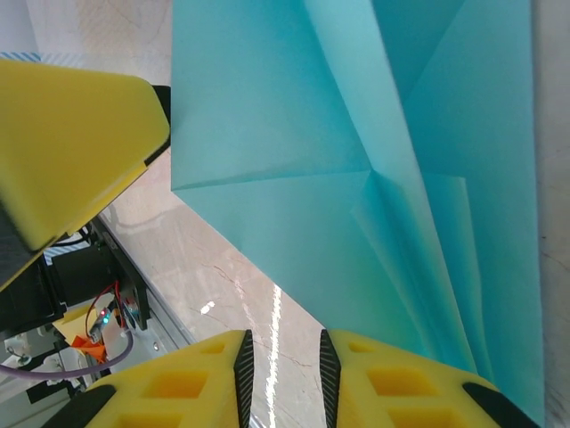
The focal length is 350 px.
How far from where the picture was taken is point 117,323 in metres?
0.442

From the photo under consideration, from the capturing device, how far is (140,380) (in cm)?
6.4

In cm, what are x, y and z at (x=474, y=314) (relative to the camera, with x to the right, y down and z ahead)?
(4.9, 2.5, 8.8)

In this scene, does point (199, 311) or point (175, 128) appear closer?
point (175, 128)

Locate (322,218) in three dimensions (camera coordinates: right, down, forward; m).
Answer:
(0.013, 0.001, 0.111)

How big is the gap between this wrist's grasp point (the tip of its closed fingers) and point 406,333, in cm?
3.9

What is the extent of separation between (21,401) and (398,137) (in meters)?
4.290

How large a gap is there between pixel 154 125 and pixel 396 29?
6.1cm

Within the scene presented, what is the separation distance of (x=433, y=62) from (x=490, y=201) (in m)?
0.034

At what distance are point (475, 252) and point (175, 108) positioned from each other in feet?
0.328

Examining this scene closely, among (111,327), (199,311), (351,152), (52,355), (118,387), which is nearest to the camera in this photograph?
(118,387)

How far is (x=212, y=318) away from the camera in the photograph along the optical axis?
0.235 meters

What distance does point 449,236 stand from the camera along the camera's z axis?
0.286 feet

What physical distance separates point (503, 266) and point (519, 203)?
0.60 inches

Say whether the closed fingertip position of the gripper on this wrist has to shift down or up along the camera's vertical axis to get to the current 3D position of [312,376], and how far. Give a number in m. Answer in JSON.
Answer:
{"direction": "down", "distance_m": 0.037}

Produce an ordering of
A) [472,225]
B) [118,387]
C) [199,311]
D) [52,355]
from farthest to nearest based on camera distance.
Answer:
[52,355]
[199,311]
[472,225]
[118,387]

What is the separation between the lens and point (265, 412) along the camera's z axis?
20.6 centimetres

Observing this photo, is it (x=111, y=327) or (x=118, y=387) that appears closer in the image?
(x=118, y=387)

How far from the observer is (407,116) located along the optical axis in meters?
0.087

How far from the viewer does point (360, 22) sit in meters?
0.088

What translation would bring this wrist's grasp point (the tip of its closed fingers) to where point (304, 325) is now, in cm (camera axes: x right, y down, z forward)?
(0.9, 1.3, 5.8)

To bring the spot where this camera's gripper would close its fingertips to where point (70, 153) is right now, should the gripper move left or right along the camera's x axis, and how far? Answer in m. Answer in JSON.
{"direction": "left", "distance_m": 0.040}

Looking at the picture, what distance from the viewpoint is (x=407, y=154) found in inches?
3.49

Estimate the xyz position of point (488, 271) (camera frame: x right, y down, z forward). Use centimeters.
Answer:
(4.9, 1.3, 8.3)

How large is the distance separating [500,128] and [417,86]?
2.1 centimetres

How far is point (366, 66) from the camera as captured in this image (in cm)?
9.1

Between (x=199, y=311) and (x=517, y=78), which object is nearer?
(x=517, y=78)
